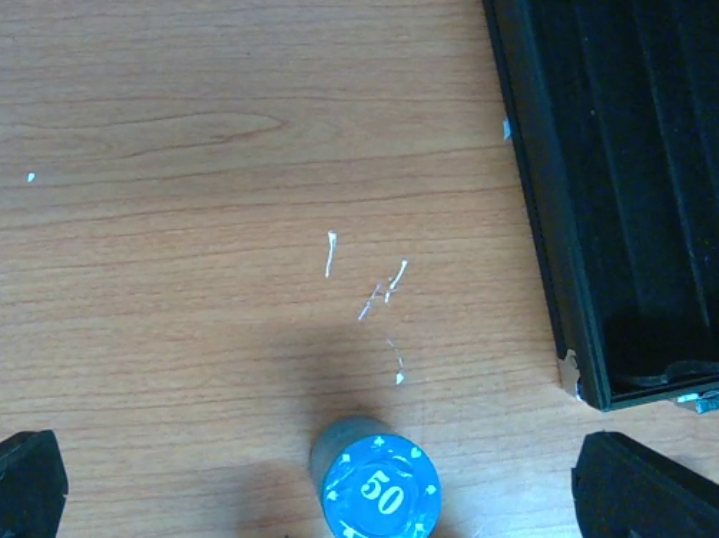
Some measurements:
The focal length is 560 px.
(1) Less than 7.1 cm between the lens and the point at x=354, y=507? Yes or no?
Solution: no
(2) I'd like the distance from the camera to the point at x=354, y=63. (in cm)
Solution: Looks like 24.2 cm.
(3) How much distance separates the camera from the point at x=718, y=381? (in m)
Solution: About 0.217 m.
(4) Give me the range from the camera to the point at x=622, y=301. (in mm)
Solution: I'd say 244 mm.
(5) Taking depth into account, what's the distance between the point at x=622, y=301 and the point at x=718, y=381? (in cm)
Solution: About 4.5 cm apart.
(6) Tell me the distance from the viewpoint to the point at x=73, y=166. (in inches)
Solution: I'd estimate 8.9 in.
